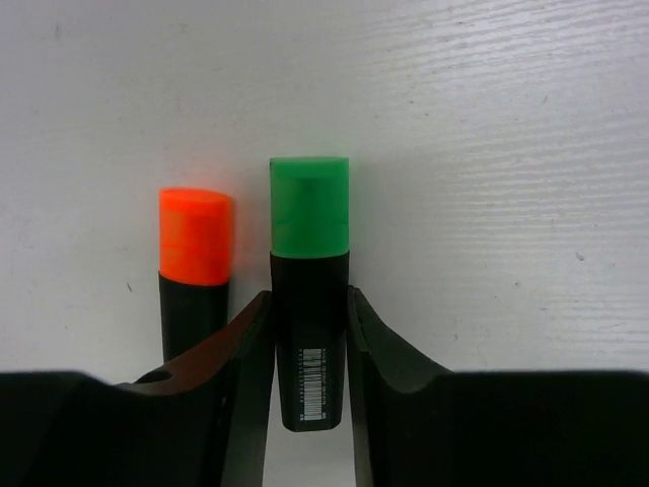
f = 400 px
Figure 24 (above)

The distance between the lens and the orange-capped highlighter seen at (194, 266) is one hundred forty-one millimetres.
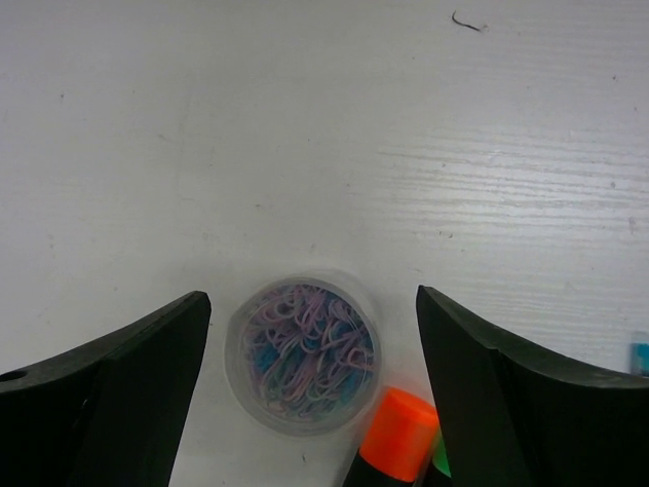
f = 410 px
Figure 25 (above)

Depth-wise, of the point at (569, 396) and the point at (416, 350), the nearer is the point at (569, 396).
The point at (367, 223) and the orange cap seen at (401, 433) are ninety-four millimetres apart.
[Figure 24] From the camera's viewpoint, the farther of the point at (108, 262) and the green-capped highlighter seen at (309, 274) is the point at (108, 262).
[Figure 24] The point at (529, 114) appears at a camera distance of one hundred twenty-two millimetres.
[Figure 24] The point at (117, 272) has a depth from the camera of one hundred sixty-six millimetres.
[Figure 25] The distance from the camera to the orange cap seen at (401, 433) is one hundred seventy-two millimetres.
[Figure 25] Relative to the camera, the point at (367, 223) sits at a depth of one hundred ninety-two millimetres.
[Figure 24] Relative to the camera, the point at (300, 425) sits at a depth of one hundred forty-eight millimetres.
